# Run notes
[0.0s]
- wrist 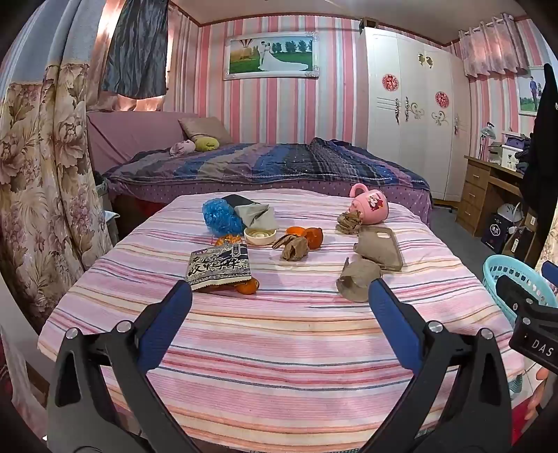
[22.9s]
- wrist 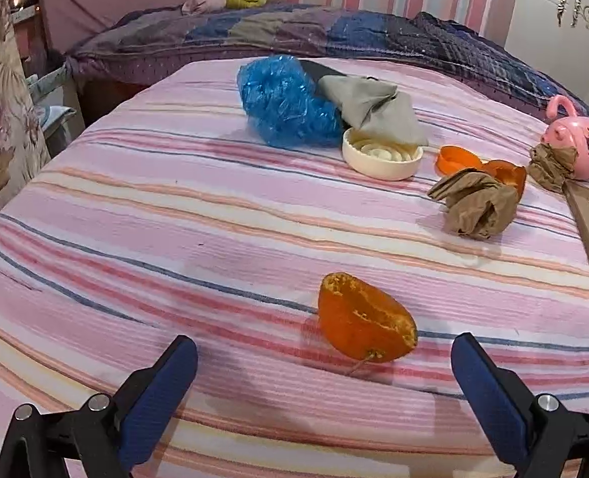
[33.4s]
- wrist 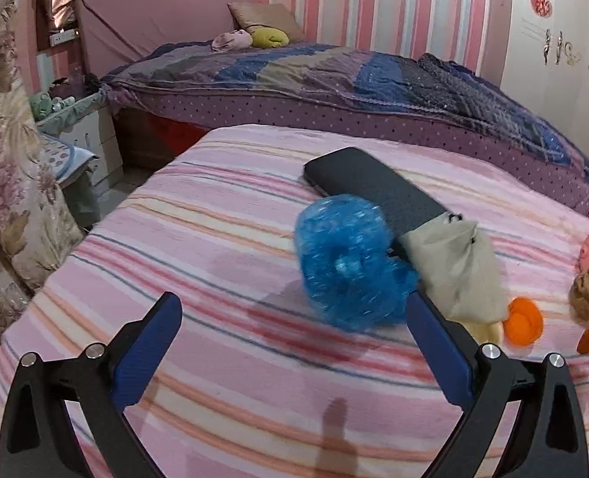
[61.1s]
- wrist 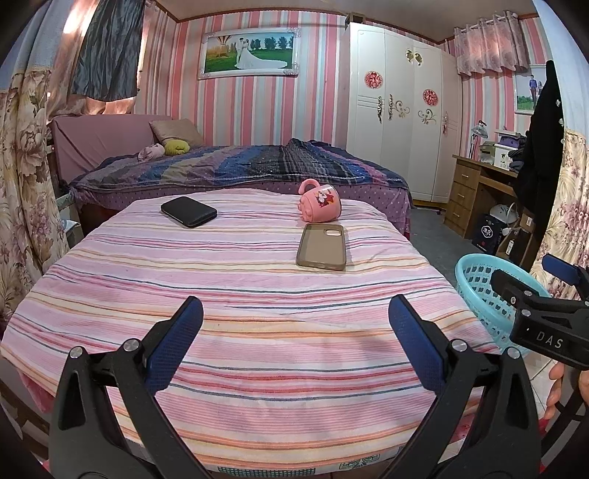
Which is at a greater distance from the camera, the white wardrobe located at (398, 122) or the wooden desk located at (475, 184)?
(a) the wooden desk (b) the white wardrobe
(b) the white wardrobe
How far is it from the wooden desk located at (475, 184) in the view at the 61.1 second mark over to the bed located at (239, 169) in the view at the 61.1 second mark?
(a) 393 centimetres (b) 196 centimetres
(b) 196 centimetres
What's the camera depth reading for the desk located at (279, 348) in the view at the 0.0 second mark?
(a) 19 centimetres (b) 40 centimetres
(a) 19 centimetres
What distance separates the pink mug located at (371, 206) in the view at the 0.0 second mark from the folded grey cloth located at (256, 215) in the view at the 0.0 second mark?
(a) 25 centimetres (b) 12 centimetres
(a) 25 centimetres
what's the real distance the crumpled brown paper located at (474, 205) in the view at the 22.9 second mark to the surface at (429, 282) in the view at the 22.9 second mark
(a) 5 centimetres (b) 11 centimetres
(a) 5 centimetres
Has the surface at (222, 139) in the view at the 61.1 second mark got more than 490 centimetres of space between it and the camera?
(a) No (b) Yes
(a) No
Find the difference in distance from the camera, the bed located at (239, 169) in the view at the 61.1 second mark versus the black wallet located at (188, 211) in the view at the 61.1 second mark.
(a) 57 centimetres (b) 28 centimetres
(a) 57 centimetres
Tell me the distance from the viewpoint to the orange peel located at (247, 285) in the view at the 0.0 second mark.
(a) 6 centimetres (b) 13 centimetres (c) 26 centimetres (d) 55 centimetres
(c) 26 centimetres
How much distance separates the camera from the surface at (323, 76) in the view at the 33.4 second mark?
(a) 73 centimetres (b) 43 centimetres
(a) 73 centimetres
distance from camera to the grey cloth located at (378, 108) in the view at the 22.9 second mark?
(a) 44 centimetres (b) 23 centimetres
(b) 23 centimetres
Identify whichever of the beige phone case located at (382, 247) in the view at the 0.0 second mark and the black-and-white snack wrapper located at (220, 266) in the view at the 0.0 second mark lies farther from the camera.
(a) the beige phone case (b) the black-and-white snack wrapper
(a) the beige phone case
